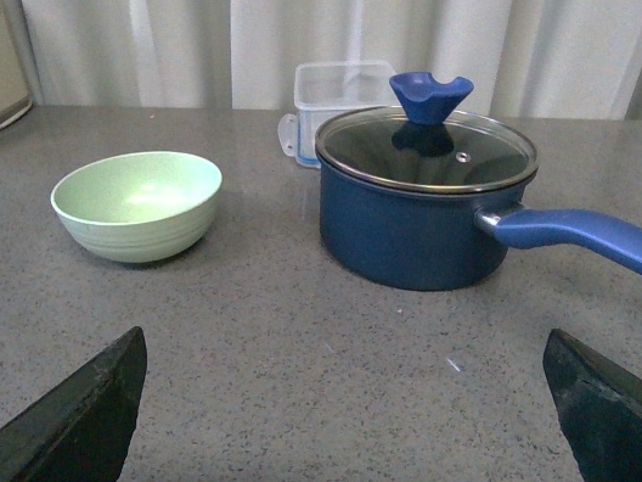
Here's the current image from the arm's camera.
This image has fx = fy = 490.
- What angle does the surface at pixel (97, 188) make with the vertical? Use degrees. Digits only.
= 21
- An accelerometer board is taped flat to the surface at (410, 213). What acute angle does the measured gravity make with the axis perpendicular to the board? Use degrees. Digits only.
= 83
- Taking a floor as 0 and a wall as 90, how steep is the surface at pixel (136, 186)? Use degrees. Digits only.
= 65
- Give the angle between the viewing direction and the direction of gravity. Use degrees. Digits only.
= 58
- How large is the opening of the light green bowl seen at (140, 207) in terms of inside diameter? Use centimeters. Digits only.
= 12
